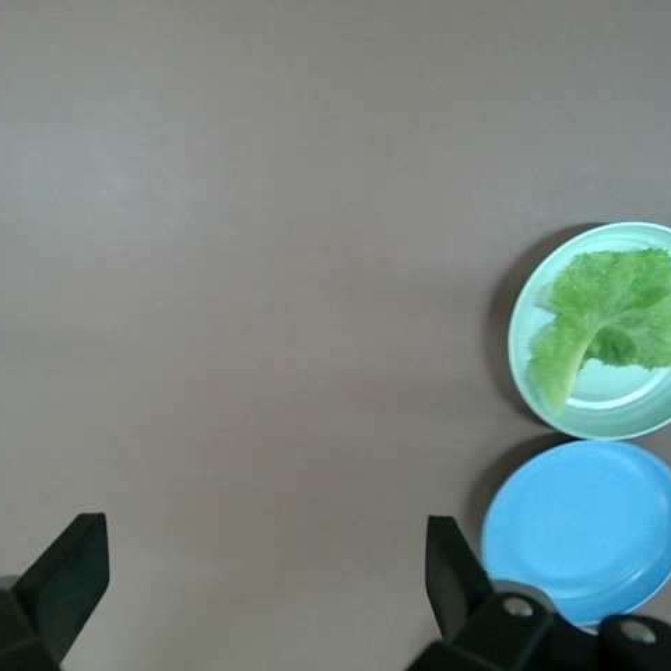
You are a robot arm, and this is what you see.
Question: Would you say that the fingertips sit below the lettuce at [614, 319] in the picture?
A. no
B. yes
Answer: B.

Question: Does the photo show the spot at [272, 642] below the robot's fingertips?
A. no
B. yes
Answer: B.

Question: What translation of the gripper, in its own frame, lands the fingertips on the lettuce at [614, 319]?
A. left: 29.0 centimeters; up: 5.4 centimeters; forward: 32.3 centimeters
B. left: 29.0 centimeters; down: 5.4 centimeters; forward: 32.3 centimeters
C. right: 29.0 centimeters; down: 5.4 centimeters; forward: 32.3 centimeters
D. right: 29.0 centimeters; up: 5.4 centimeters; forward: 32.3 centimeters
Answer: D.

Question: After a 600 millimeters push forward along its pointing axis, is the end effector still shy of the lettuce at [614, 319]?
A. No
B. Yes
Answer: A.

